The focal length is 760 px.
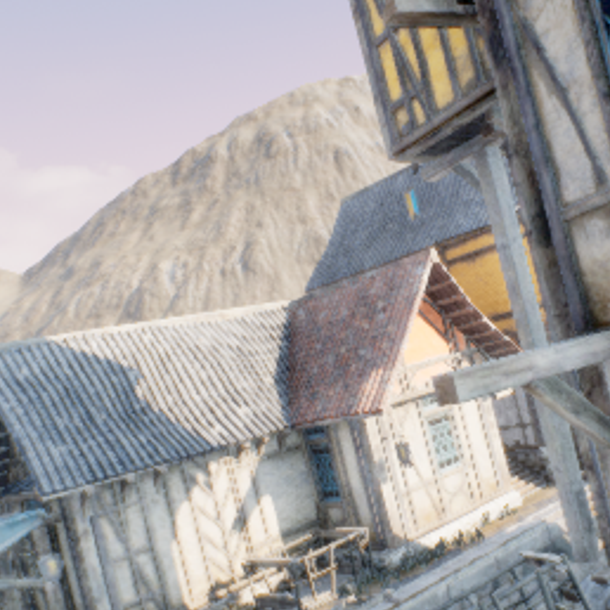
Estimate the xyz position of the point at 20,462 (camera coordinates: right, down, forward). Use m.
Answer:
(-5.89, 3.41, 17.36)

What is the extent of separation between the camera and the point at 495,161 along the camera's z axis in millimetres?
9880

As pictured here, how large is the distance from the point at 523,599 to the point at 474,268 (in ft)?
40.0

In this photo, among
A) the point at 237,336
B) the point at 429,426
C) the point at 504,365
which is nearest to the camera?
the point at 504,365

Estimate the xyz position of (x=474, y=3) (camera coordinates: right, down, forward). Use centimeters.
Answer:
(144, -251, 628)

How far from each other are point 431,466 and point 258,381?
4529mm

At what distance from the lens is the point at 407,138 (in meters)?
9.95

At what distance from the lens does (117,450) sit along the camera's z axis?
15.1 meters

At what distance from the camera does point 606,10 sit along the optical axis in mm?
4811

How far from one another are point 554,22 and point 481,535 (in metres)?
12.8

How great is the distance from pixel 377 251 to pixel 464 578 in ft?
36.3

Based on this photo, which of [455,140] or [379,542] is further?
[379,542]

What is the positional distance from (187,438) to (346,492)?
11.7ft

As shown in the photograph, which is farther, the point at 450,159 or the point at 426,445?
the point at 426,445

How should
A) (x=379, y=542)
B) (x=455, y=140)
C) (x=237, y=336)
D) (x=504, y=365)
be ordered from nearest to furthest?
(x=504, y=365), (x=455, y=140), (x=379, y=542), (x=237, y=336)

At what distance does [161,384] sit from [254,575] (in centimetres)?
457

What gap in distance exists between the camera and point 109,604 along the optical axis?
1462 centimetres

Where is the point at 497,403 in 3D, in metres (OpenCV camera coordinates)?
(5.43, 2.75, 20.37)

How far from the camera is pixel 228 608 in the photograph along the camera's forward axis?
1544 cm

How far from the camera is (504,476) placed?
58.6 feet

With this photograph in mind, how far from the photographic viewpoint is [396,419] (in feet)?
53.5

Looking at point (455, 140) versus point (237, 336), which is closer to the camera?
point (455, 140)

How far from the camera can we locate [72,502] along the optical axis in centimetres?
1468
